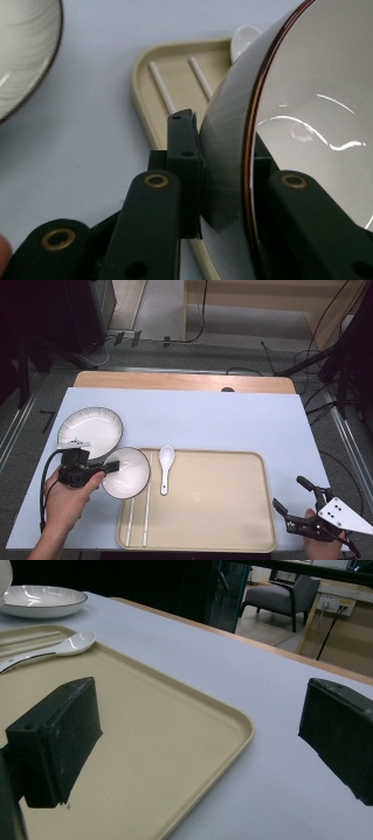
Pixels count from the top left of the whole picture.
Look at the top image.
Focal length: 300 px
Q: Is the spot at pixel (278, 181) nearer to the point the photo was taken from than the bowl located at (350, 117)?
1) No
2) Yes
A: 2) Yes
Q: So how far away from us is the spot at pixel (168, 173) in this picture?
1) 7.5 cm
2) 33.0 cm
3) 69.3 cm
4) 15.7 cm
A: 1) 7.5 cm
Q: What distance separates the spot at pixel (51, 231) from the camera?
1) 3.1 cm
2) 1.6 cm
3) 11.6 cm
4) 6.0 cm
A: 4) 6.0 cm
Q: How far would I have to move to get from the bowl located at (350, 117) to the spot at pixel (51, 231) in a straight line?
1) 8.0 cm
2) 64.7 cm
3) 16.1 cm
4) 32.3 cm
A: 3) 16.1 cm
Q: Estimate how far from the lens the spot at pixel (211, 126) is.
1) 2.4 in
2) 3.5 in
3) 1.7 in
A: 2) 3.5 in
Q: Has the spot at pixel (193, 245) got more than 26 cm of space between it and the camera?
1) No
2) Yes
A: 1) No
